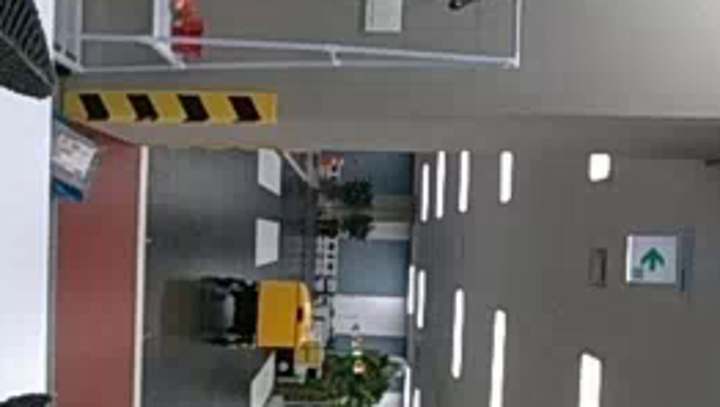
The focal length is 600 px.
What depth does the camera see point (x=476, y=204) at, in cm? 796.8 cm
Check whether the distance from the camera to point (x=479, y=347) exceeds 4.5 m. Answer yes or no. yes
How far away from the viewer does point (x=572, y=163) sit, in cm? 460.6 cm
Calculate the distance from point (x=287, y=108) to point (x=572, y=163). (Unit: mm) 3079 mm
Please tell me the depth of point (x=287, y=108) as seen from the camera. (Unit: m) 2.112 m
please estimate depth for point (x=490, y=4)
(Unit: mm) 2108 mm
